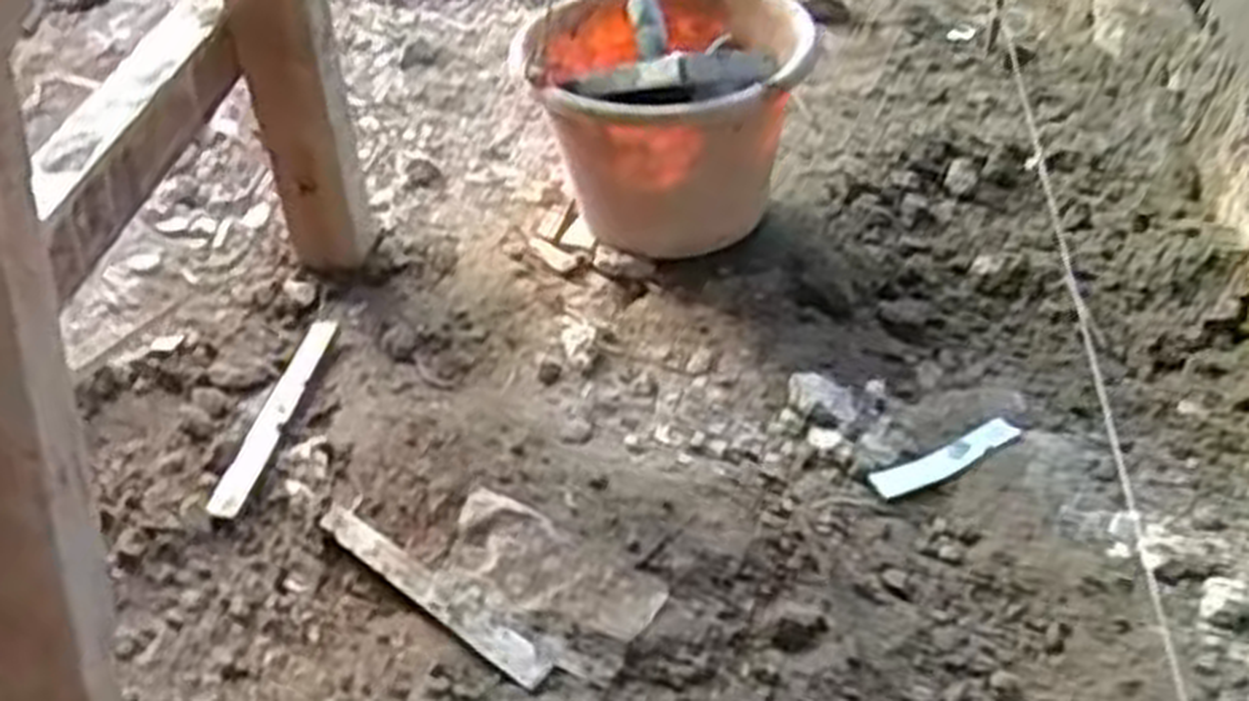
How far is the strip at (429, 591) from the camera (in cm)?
75.2
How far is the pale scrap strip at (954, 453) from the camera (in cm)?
84.2
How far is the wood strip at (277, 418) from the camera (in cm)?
87.0
